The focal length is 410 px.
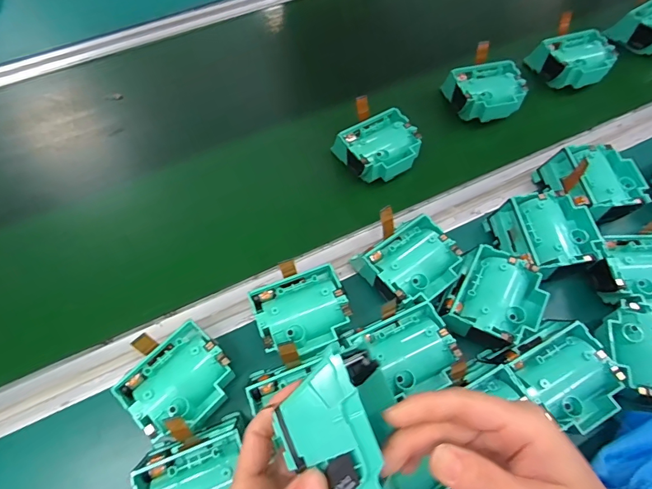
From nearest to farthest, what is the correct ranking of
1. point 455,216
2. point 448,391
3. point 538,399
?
point 448,391 → point 538,399 → point 455,216

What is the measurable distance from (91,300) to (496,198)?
0.659 m

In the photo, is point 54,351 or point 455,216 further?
point 54,351

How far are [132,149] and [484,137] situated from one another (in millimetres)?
581

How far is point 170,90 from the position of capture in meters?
0.701

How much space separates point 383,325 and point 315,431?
153 millimetres

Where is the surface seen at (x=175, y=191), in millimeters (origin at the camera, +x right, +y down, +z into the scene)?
(-283, -100, 772)

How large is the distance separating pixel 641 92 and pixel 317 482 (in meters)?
0.660

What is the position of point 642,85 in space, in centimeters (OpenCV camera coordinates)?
(43.3, -21.7, 55.2)

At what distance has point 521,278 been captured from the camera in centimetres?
33.7

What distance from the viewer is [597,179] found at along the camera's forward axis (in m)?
0.384

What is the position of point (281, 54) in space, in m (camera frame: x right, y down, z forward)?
(-0.073, -0.310, 0.668)

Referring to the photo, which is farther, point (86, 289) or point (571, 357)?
point (86, 289)

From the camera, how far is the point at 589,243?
350 millimetres

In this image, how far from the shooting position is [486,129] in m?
0.502

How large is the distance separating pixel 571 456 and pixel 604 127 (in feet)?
1.383

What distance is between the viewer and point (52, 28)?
642 millimetres

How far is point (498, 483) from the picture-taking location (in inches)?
6.91

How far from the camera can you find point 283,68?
2.235 feet

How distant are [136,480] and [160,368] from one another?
73 mm

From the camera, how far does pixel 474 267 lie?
13.49 inches

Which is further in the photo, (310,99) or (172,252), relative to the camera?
(172,252)

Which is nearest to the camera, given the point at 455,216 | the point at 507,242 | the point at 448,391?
the point at 448,391
